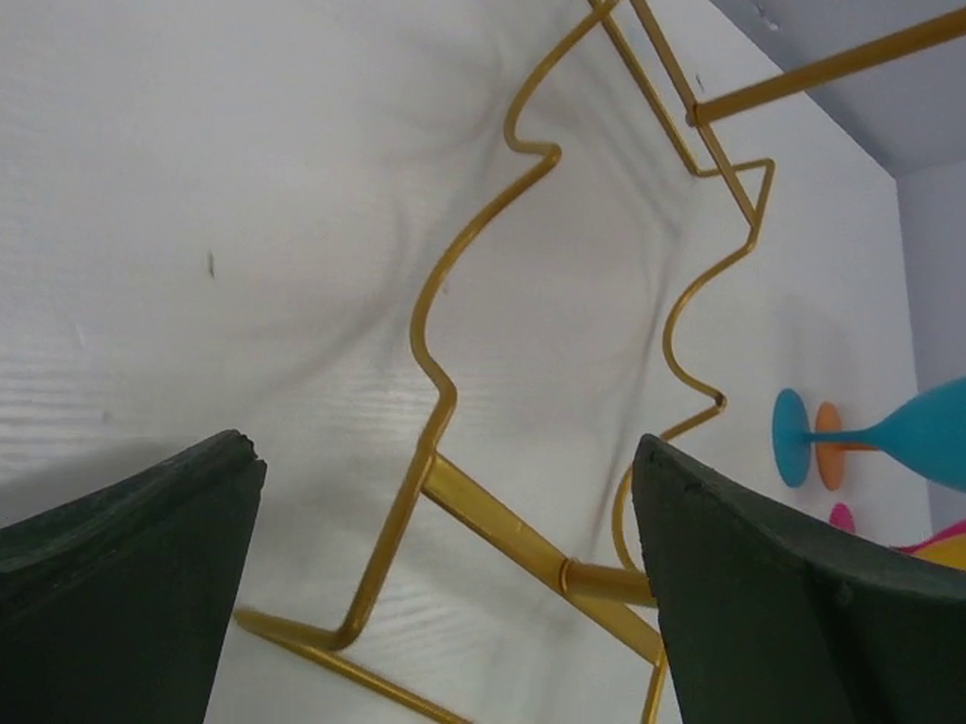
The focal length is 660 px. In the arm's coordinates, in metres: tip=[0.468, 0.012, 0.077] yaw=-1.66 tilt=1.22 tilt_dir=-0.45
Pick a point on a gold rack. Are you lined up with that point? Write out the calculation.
Gold rack: at (598, 589)
Spot straight below the gripper: (291, 452)
Error right in the picture: about 0.076 m
Error up in the picture: about -0.041 m
Picture right, in the arm's axes = (cos(yaw), sin(yaw)) = (cos(-1.66), sin(-1.66)) = (-0.089, -0.996)
Picture up, in the arm's axes = (-sin(yaw), cos(yaw)) = (0.996, -0.089)
Move = error right * picture right + error up * picture up = 0.076 * (-0.089, -0.996) + (-0.041) * (0.996, -0.089) = (-0.048, -0.072) m
Goal = tip + move = (0.468, 0.012) + (-0.048, -0.072) = (0.420, -0.060) m
Length of the move = sqrt((-0.048)^2 + (-0.072)^2) = 0.087 m
Lined up (within 0.02 m)? 0.087 >= 0.02, so no
